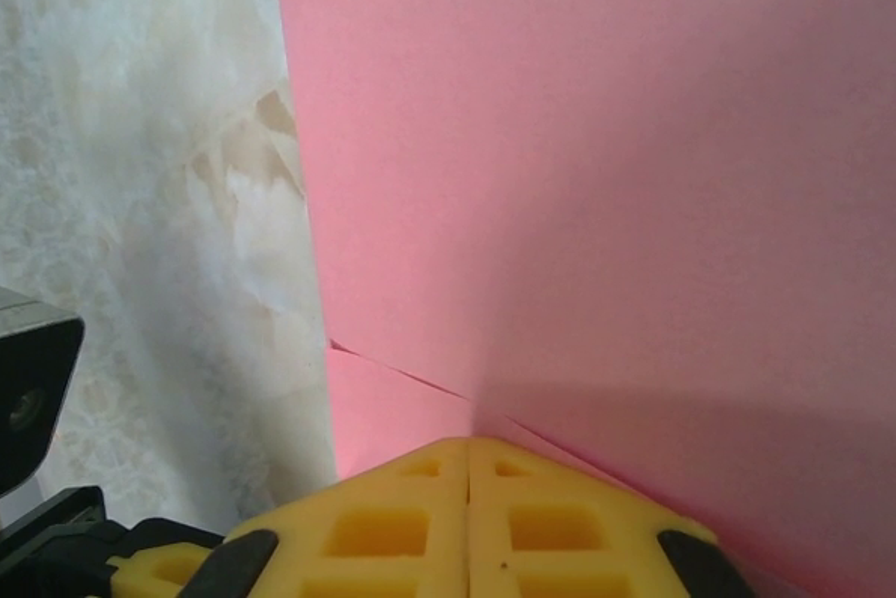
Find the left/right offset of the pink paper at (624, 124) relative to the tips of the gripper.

right: 0.6in

